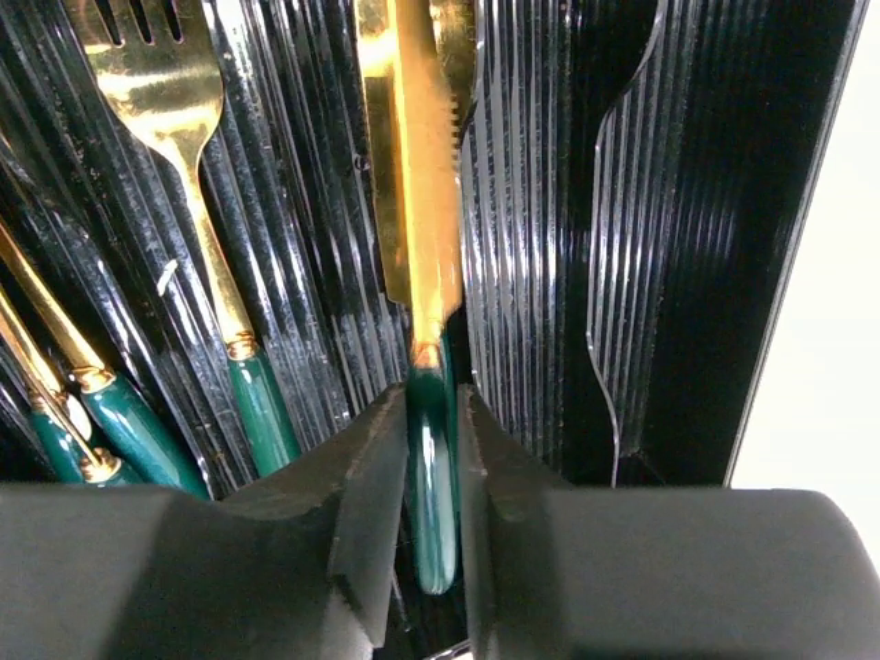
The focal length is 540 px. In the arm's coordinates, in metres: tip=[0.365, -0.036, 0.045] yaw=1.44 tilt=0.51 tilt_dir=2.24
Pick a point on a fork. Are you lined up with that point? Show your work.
Fork: pixel (154, 61)
Spot straight below the gripper: (431, 395)
Error right in the picture ≈ -0.051 m
Error up in the picture ≈ 0.083 m
Picture right, in the arm's axes = (cos(yaw), sin(yaw)) = (cos(1.44), sin(1.44)) = (0.130, 0.991)
Picture up, in the arm's axes = (-sin(yaw), cos(yaw)) = (-0.991, 0.130)
Move = error right × picture right + error up × picture up = -0.051 × (0.130, 0.991) + 0.083 × (-0.991, 0.130) = (-0.089, -0.040) m
Goal = tip + move = (0.365, -0.036) + (-0.089, -0.040) = (0.276, -0.076) m
Length of the move = √((-0.089)² + (-0.040)²) = 0.098 m
Lined up (within 0.02 m)? 0.098 ≥ 0.02, so no
